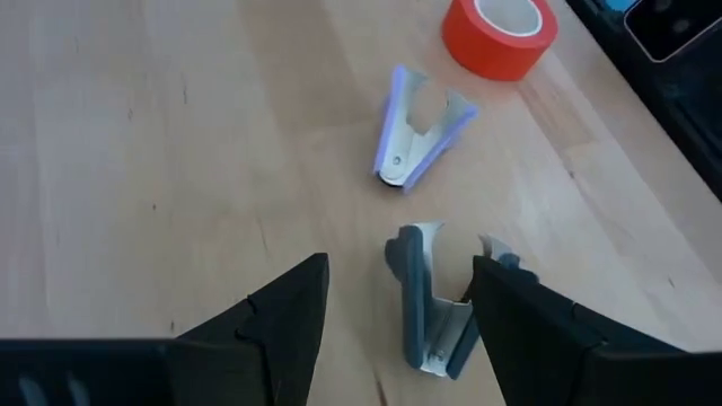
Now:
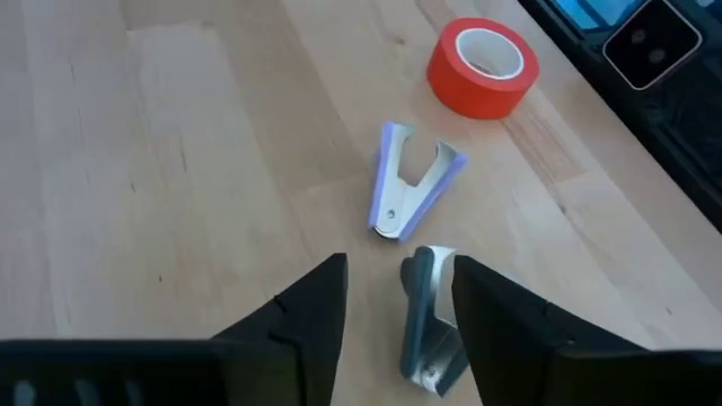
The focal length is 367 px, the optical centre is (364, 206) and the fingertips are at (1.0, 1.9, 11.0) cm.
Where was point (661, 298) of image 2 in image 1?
[664, 268]
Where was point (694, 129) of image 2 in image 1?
[710, 107]
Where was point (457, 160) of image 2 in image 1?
[467, 112]
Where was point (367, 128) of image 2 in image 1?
[377, 78]
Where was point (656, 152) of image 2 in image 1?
[668, 127]
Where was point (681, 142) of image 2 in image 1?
[696, 119]
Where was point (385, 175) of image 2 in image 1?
[393, 121]
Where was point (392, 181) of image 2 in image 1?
[399, 127]
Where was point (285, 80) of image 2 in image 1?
[295, 24]
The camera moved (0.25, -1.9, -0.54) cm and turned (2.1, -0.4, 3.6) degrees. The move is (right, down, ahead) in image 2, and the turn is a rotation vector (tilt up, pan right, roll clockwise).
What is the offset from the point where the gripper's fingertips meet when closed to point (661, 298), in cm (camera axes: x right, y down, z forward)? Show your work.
Same point in image 1: (664, 268)
Lens distortion: small
Corrected for the turn = (664, 268) rotated by (-2.1, 0.4, -3.6) degrees = (674, 263)
Disparity in y = 263 - 298 = -35 px
Pixels from centre = 263 - 206 = 57 px
Depth = (focal length · move down - pixels from centre · move ahead) / disparity = (367 · (-1.9) - 57 · (-0.54)) / (-35) = (-697.3 - (-30.78)) / (-35) = -666.52 / (-35) = 19.0 cm
Right of the camera ≈ 15.6 cm
Down from the camera ≈ 4.8 cm
From the fingertips = (right, down, depth) - fingertips = (15.6, 4.8, 19.0) - (1.0, 1.9, 11.0) = (14.6, 2.9, 8.0) cm
Is that point where the fingertips would close? no
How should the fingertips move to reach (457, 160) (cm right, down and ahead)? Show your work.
Same point in image 1: (467, 112)
Lens distortion: small
Corrected for the turn = (467, 112) rotated by (-2.1, 0.4, -3.6) degrees = (463, 120)
Disparity in y = 120 - 160 = -40 px
Pixels from centre = 120 - 206 = -86 px
Depth = (focal length · move down - pixels from centre · move ahead) / disparity = (367 · (-1.9) - (-86) · (-0.54)) / (-40) = (-697.3 - 46.44) / (-40) = -743.74 / (-40) = 18.6 cm
Right of the camera = (x - centre x) · depth / focal length = (457 - 364) · 18.6 / 367 = 4.7 cm
Down from the camera = (y - centre y) · depth / focal length = (160 - 206) · 18.6 / 367 = -2.3 cm
From the fingertips = (right, down, depth) - fingertips = (4.7, -2.3, 18.6) - (1.0, 1.9, 11.0) = (3.7, -4.2, 7.6) cm
Is that point where the fingertips would close? no
